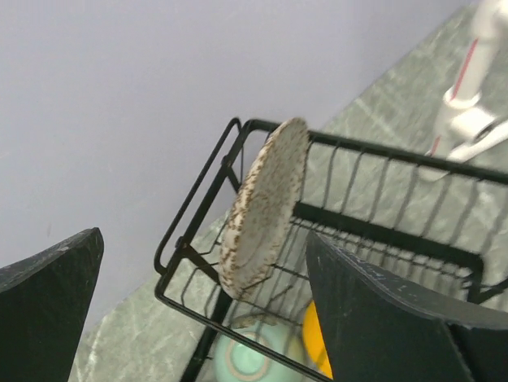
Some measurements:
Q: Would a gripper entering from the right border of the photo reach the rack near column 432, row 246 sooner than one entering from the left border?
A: Yes.
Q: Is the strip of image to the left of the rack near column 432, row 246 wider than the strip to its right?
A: Yes.
